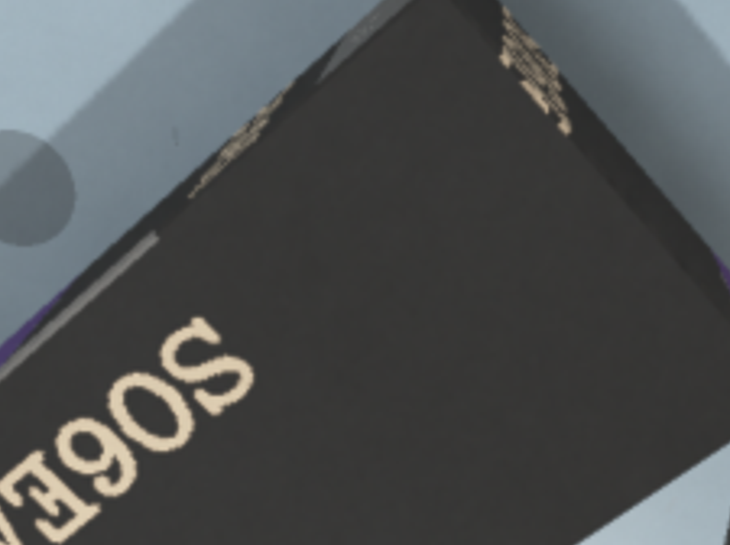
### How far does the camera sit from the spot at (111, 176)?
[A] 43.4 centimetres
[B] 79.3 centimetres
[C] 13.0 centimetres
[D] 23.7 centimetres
[D] 23.7 centimetres

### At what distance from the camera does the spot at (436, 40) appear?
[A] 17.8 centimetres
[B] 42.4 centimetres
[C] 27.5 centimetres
[A] 17.8 centimetres

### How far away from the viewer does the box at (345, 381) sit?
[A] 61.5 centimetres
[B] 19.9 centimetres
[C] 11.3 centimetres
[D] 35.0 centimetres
[B] 19.9 centimetres

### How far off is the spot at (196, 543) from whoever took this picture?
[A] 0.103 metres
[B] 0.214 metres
[B] 0.214 metres

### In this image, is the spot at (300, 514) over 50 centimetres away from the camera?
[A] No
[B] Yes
[A] No

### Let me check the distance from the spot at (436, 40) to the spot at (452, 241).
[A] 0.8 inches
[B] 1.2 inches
[B] 1.2 inches

